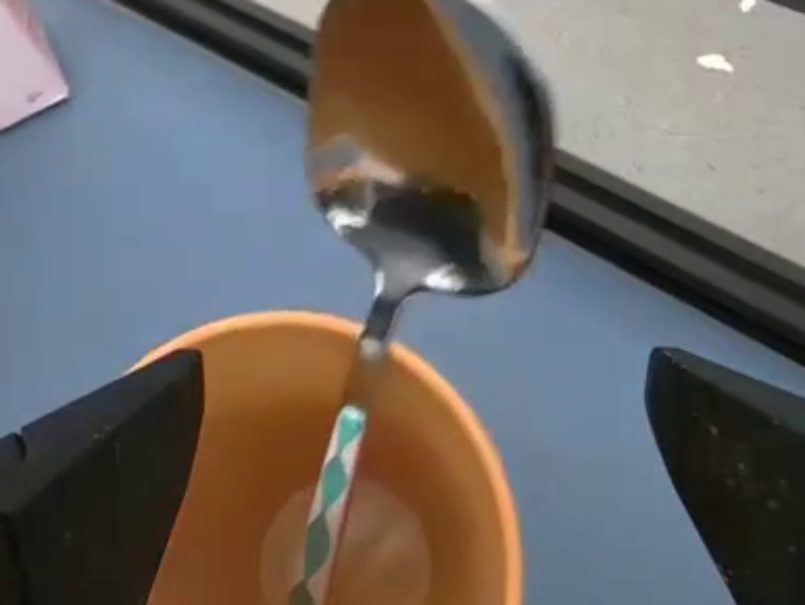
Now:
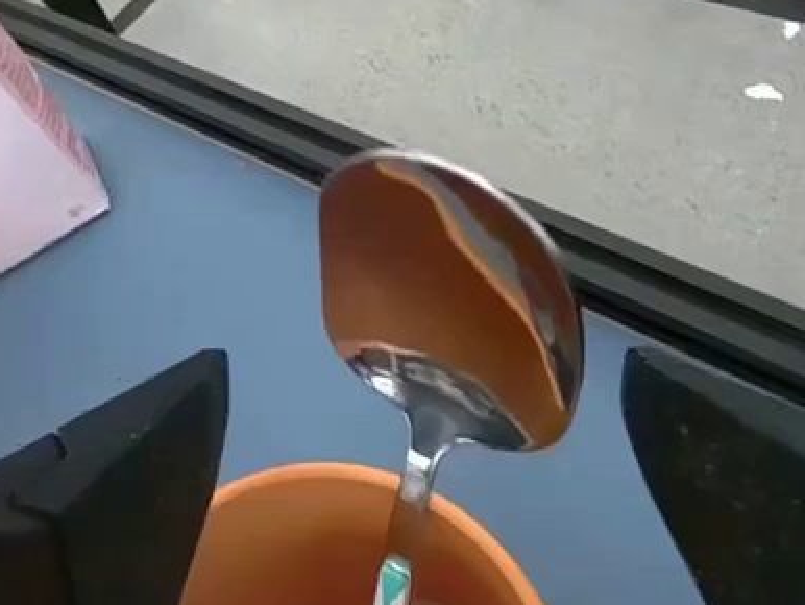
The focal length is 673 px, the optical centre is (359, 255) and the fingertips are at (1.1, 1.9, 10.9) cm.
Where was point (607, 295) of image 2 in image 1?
[565, 213]
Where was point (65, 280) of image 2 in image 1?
[17, 168]
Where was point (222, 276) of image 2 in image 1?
[183, 174]
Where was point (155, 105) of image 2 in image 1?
out of view
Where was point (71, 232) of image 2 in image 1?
[28, 118]
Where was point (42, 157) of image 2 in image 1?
[0, 35]
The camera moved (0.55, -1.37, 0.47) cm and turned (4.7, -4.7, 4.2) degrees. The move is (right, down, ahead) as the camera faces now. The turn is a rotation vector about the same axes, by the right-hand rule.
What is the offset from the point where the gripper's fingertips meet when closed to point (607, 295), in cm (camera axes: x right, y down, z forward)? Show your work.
Match in image 1: (565, 213)
Lens distortion: small
Corrected for the turn = (565, 213) rotated by (-4.7, 4.7, -4.2) degrees = (625, 250)
Parallax in y = 250 - 295 = -45 px
Pixels from centre = 250 - 255 = -5 px
Depth = (focal length * move down - pixels from centre * move ahead) / parallax = (673 * (-1.37) - (-5) * 0.47) / (-45) = (-922.01 - (-2.35)) / (-45) = -919.66 / (-45) = 20.4 cm
Right of the camera = (x - centre x) * depth / focal length = (607 - 359) * 20.4 / 673 = 7.5 cm
Down from the camera = (y - centre y) * depth / focal length = (295 - 255) * 20.4 / 673 = 1.2 cm
From the fingertips = (right, down, depth) - fingertips = (7.5, 1.2, 20.4) - (1.1, 1.9, 10.9) = (6.4, -0.7, 9.5) cm
Between the fingers? no
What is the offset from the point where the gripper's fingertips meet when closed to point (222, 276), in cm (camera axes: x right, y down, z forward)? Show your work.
Match in image 1: (183, 174)
Lens distortion: small
Corrected for the turn = (183, 174) rotated by (-4.7, 4.7, -4.2) degrees = (238, 241)
Parallax in y = 241 - 276 = -35 px
Pixels from centre = 241 - 255 = -14 px
Depth = (focal length * move down - pixels from centre * move ahead) / parallax = (673 * (-1.37) - (-14) * 0.47) / (-35) = (-922.01 - (-6.58)) / (-35) = -915.43 / (-35) = 26.2 cm
Right of the camera = (x - centre x) * depth / focal length = (222 - 359) * 26.2 / 673 = -5.3 cm
Down from the camera = (y - centre y) * depth / focal length = (276 - 255) * 26.2 / 673 = 0.8 cm
From the fingertips = (right, down, depth) - fingertips = (-5.3, 0.8, 26.2) - (1.1, 1.9, 10.9) = (-6.4, -1.1, 15.3) cm
Between the fingers? no
